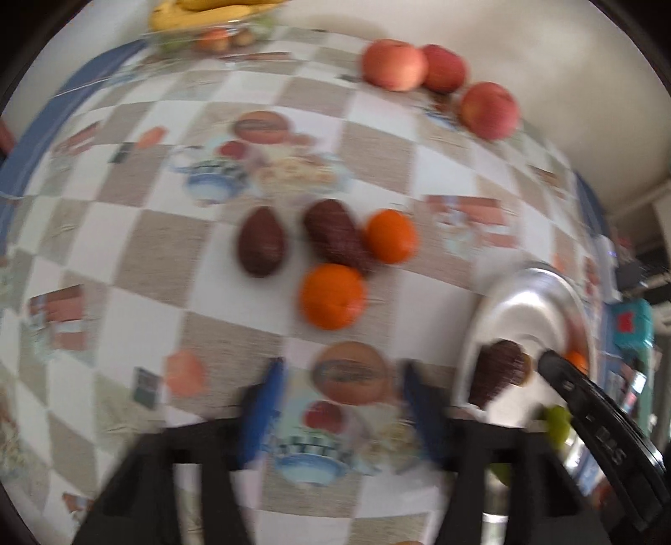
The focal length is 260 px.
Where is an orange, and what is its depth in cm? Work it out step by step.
Position in the image: (334, 290)
Edge pixels: (332, 263), (332, 329)
Size in pixels = 329 - 263 = 66 px
Physical size ≈ 3.4 cm
Distance = focal length · physical size / size in pixels = 260 · 3.4 / 66 = 13.4 cm
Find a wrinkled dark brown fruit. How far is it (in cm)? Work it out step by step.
Position in the image: (336, 239)
Edge pixels: (313, 204), (356, 269)
Size in pixels = √((356 - 313)² + (269 - 204)²) = 78 px
Physical size ≈ 4.3 cm
Distance = focal length · physical size / size in pixels = 260 · 4.3 / 78 = 14.3 cm
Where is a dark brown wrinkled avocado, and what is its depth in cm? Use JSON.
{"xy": [502, 366], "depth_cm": 14.3}
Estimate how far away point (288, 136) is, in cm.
16.8
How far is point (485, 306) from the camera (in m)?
0.142
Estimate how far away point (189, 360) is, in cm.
12.8
